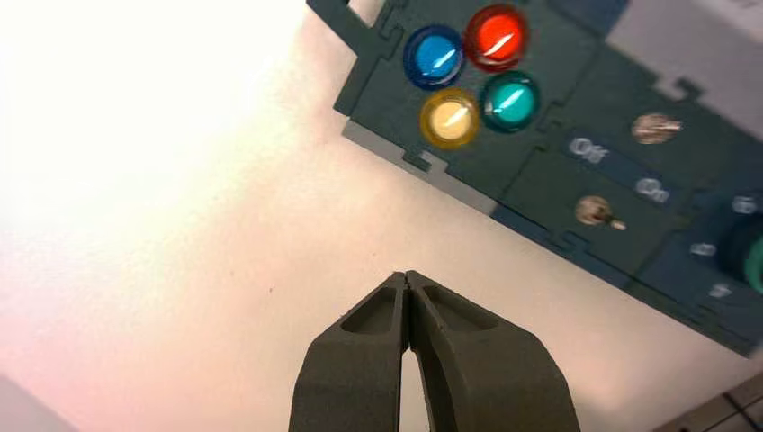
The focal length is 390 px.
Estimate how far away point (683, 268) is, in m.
0.24
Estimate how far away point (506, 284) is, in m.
0.34
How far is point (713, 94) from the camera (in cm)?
21.4
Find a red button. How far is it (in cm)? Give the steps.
Pixel: (497, 35)
Edge pixels: (469, 23), (523, 51)
Span in pixels = sqrt((523 - 469)^2 + (51 - 23)^2) = 61 px
Real span ≈ 3.3 cm
Depth = focal length * real span / span in pixels = 390 * 3.3 / 61 = 21.1 cm
